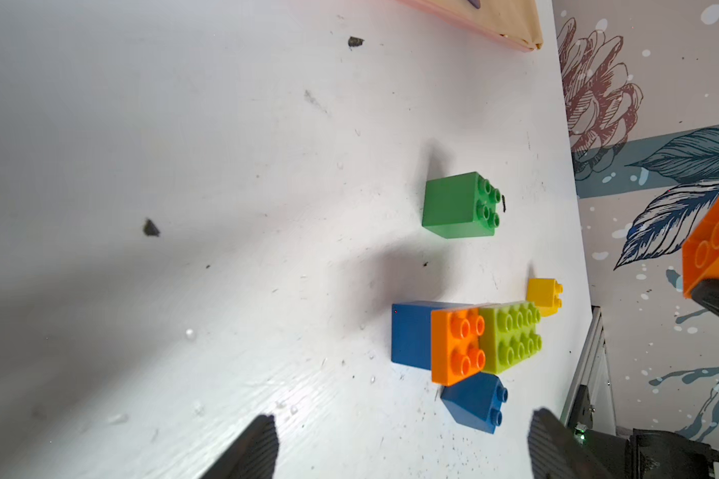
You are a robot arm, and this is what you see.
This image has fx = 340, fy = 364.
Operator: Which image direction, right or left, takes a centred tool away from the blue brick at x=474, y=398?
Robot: left
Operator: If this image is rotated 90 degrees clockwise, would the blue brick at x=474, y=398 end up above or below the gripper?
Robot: below
